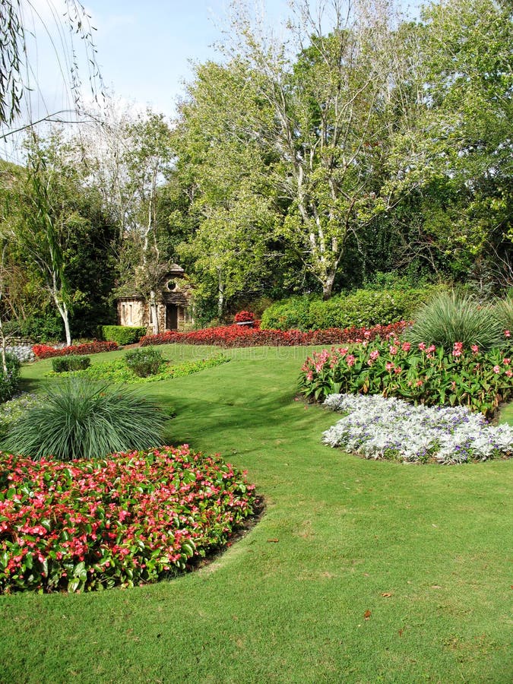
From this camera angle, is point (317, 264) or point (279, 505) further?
point (317, 264)

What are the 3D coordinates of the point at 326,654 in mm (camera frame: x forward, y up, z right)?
(2664, -1594, 356)

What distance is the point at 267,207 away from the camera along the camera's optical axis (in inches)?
778

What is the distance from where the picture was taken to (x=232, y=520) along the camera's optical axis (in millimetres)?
4219

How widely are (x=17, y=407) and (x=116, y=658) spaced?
6.46 metres

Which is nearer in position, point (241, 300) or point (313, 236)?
point (313, 236)

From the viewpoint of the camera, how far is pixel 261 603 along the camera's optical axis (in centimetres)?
312

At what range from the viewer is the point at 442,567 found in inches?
137

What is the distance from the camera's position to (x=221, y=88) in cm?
2020

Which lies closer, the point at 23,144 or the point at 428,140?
the point at 23,144

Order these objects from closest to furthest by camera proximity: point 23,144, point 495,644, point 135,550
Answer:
point 495,644 < point 135,550 < point 23,144

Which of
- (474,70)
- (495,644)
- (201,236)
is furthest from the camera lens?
(201,236)

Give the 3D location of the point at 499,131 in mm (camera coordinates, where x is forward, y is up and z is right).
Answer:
(15797, 6352, 7352)

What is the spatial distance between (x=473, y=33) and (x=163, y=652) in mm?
18798

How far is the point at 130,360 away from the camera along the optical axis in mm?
14688

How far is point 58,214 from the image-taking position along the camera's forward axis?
2527cm

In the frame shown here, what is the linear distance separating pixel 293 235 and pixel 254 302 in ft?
19.2

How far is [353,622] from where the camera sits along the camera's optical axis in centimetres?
292

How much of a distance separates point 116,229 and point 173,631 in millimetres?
27749

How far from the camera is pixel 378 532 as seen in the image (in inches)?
159

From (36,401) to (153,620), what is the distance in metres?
4.93

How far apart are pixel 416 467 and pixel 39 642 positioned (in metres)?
4.13

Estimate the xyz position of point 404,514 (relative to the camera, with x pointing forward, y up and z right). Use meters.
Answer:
(4.36, -1.44, 1.24)
